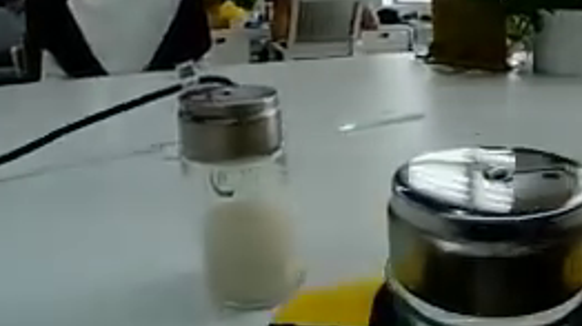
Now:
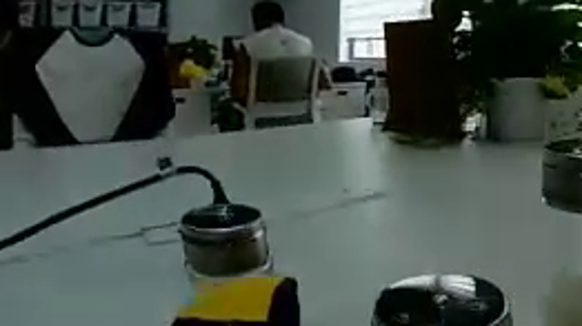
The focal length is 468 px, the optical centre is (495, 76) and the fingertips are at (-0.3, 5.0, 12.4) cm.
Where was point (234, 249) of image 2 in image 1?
[237, 128]
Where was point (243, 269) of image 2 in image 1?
[247, 153]
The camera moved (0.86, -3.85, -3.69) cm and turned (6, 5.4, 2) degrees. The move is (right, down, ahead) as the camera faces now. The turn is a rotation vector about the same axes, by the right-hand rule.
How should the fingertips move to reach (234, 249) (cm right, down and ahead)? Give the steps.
Match in image 1: (237, 128)
Lens distortion: too large to triangulate
Estimated depth ≈ 17.4 cm
Right of the camera ≈ -11.6 cm
Down from the camera ≈ 7.7 cm
From the fingertips = (right, down, depth) - fingertips = (-11.6, 7.7, 17.4) - (-0.3, 5.0, 12.4) = (-11.3, 2.7, 5.0) cm
Between the fingers? no
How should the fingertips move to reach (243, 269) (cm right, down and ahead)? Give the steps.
Match in image 1: (247, 153)
Lens distortion: too large to triangulate
Estimated depth ≈ 17.6 cm
Right of the camera ≈ -11.4 cm
Down from the camera ≈ 8.7 cm
From the fingertips = (right, down, depth) - fingertips = (-11.4, 8.7, 17.6) - (-0.3, 5.0, 12.4) = (-11.1, 3.7, 5.2) cm
Between the fingers? no
